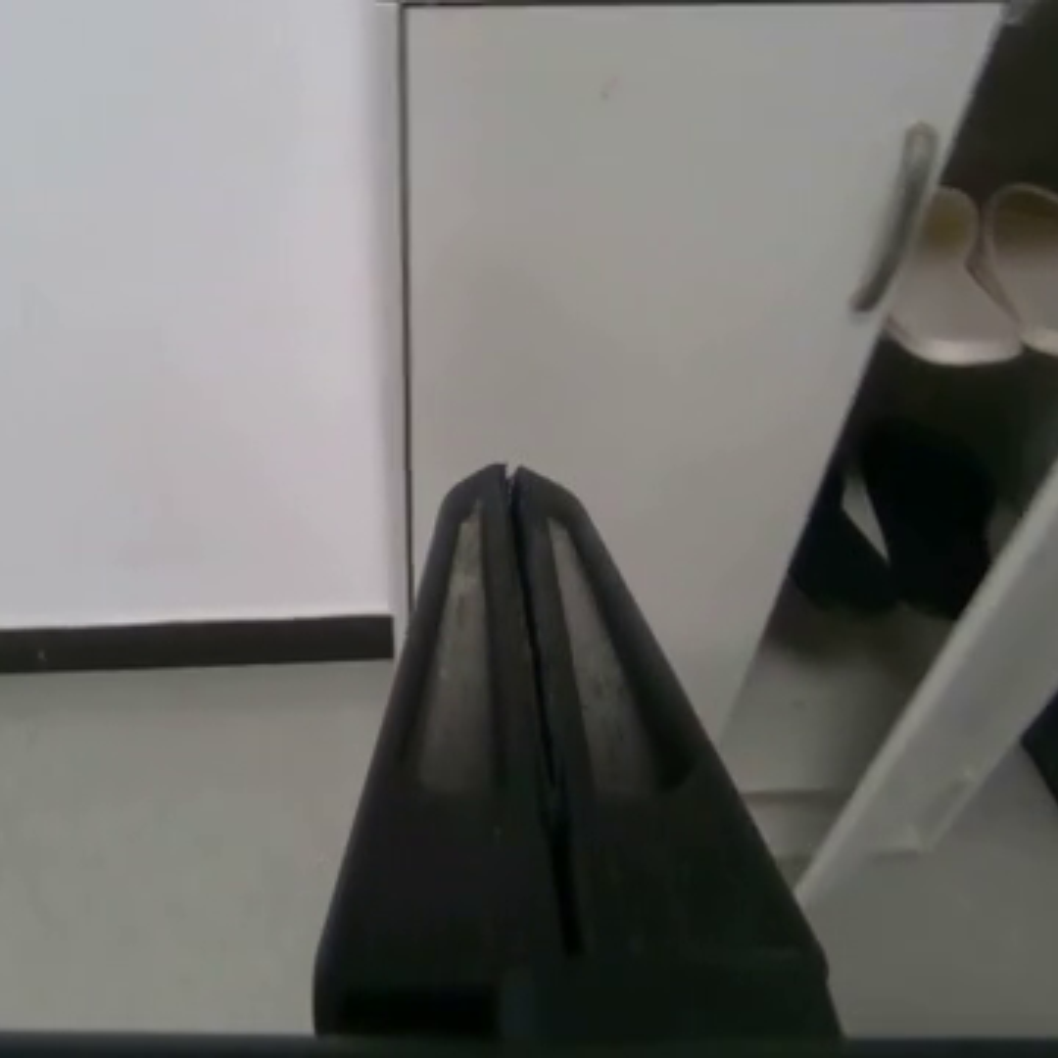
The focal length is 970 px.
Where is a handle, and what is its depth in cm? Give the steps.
Location: (921, 136)
Edge pixels: (868, 309), (928, 128)
Apparent size = sqrt((928 - 868)^2 + (309 - 128)^2) = 191 px
Actual size ≈ 8.3 cm
Distance from the camera = focal length * actual size / apparent size = 970 * 8.3 / 191 = 42.2 cm
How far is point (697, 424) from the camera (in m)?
0.508
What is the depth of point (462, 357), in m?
0.457
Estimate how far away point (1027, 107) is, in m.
0.670
